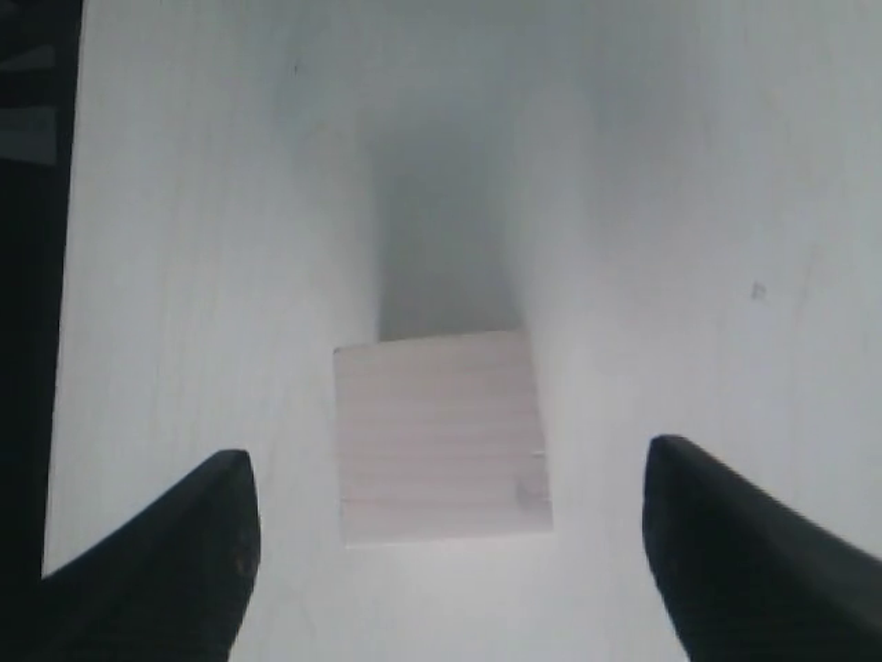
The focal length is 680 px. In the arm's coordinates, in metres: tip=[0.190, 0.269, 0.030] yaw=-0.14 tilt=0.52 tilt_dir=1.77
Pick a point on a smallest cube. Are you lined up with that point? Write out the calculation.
Smallest cube: pixel (441, 435)
Where the gripper would land: (453, 489)
Gap right in the picture: about -0.003 m
Gap up in the picture: about 0.010 m
Picture right, in the arm's axes = (cos(yaw), sin(yaw)) = (cos(-0.14), sin(-0.14)) = (0.990, -0.140)
Picture up, in the arm's axes = (-sin(yaw), cos(yaw)) = (0.140, 0.990)
Move = gap right * picture right + gap up * picture up = -0.003 * (0.990, -0.140) + 0.010 * (0.140, 0.990) = (-0.002, 0.010) m
New position = tip + move = (0.190, 0.269) + (-0.002, 0.010) = (0.188, 0.279) m
Distance to move = sqrt((-0.002)^2 + 0.010^2) = 0.010 m
Lined up (within 0.02 m)? 0.010 < 0.02, so yes
